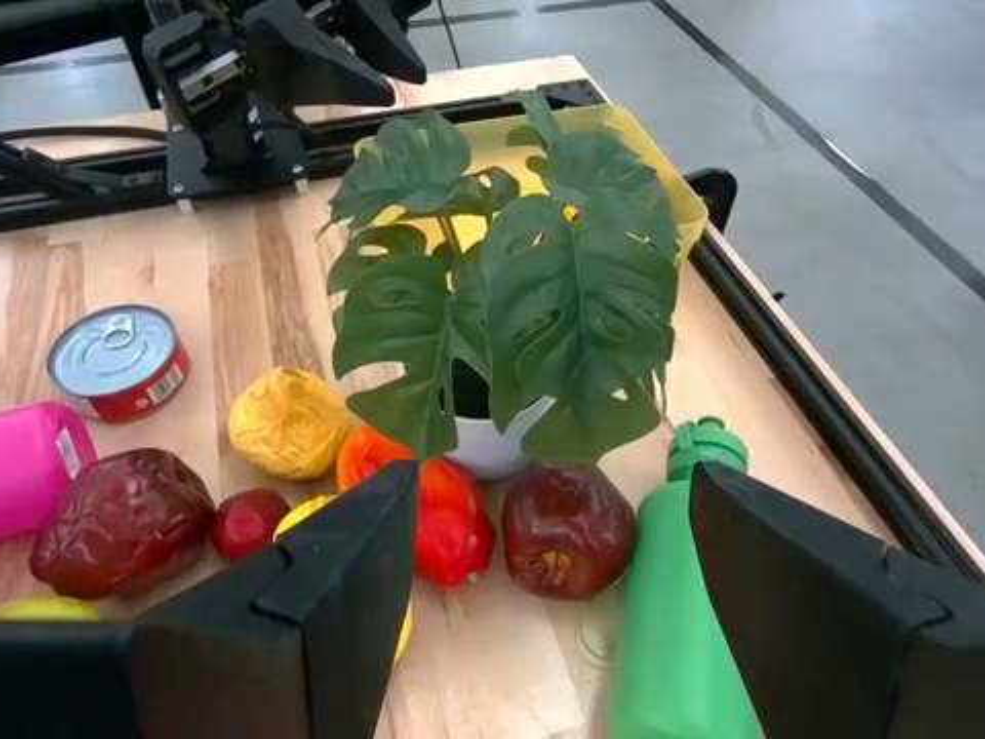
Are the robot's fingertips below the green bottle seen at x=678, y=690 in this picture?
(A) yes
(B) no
(B) no
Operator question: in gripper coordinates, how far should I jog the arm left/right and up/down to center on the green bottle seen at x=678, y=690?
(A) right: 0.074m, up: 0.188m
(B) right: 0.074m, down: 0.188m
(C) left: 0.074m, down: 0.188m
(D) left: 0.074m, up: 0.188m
(B) right: 0.074m, down: 0.188m
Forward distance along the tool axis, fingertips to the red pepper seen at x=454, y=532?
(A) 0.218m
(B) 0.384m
(A) 0.218m
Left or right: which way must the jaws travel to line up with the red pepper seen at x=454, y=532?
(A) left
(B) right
(A) left
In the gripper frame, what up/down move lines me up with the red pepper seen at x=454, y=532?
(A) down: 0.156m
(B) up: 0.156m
(A) down: 0.156m
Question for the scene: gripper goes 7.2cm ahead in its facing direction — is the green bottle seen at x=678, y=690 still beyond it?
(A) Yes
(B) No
(A) Yes
